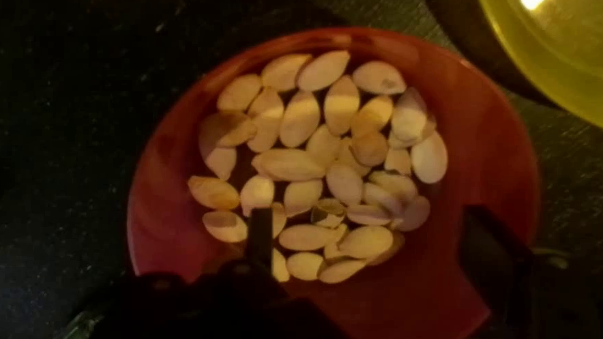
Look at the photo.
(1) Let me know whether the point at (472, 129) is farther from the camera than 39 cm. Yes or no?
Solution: no
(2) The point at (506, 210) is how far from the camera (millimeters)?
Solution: 172 mm
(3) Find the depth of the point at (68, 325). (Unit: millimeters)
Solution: 193 mm
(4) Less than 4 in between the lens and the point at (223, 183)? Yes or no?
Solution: no
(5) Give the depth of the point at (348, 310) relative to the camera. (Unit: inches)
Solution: 7.4 in
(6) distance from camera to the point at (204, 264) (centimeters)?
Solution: 17.4 cm
